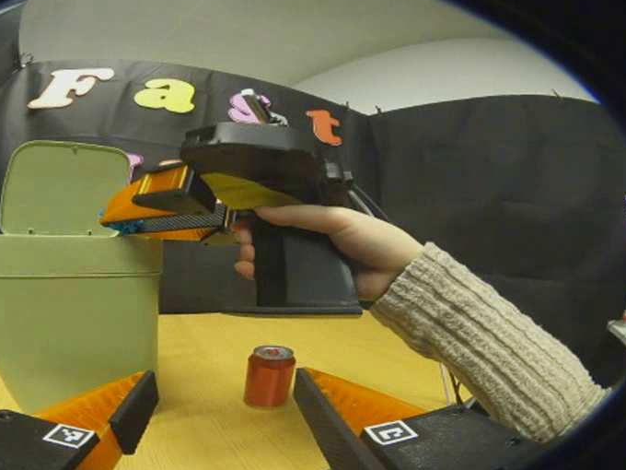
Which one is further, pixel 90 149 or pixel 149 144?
pixel 149 144

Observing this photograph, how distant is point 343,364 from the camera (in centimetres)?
53.7

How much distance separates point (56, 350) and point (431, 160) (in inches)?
50.10

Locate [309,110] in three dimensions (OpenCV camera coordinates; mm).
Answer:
(22, -615, 1166)

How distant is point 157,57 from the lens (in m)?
1.593

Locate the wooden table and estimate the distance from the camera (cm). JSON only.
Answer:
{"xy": [208, 452], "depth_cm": 21.4}

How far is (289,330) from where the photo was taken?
2.501 ft

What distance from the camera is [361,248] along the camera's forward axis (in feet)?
0.672

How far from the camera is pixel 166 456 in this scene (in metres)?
0.187

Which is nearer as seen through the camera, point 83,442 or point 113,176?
point 83,442

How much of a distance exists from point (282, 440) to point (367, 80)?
2.187 metres

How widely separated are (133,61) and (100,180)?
88.1 centimetres

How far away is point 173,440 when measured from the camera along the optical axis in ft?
0.717

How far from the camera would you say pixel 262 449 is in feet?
0.781

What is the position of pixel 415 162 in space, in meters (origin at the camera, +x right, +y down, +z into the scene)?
(0.455, -0.346, 1.154)

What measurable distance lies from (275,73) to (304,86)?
292mm

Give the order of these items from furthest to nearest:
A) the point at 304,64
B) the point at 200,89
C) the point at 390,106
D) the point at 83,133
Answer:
the point at 304,64 > the point at 390,106 > the point at 200,89 > the point at 83,133

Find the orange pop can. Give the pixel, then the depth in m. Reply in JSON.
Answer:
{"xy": [269, 377], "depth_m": 0.317}

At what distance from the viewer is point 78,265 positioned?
0.179 meters

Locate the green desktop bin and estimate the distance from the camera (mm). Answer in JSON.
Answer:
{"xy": [64, 323], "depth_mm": 170}
